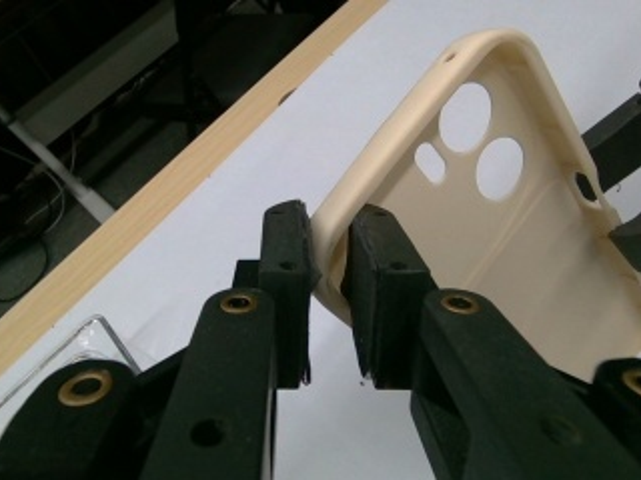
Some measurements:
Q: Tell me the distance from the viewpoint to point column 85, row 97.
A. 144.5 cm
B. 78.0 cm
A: A.
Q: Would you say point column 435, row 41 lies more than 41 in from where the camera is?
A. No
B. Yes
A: A.
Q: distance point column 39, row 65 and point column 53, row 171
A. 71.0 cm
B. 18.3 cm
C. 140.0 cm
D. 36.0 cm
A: D.
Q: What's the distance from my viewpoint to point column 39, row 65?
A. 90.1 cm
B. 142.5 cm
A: B.
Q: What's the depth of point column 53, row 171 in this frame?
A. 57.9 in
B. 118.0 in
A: A.
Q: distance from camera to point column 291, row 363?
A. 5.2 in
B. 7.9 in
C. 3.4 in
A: C.
